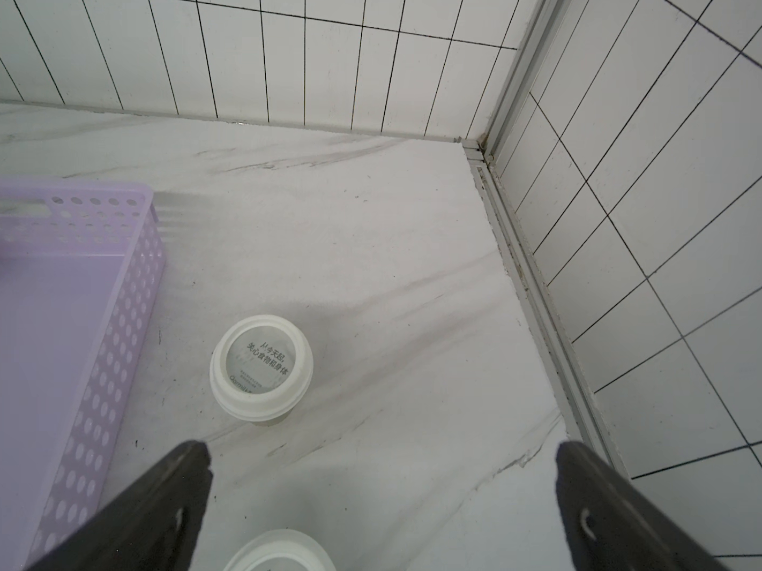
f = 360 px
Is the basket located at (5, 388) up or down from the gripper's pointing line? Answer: Down.
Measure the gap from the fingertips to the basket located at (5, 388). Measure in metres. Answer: 0.357 metres.
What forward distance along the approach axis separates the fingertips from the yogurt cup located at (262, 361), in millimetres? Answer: 144 millimetres.
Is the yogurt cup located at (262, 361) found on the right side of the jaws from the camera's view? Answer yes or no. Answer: No.
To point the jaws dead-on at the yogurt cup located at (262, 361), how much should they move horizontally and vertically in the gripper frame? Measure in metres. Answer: 0.091 metres to the left, 0.098 metres down.
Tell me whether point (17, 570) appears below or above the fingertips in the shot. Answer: Below.
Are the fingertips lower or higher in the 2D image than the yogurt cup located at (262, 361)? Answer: Lower.
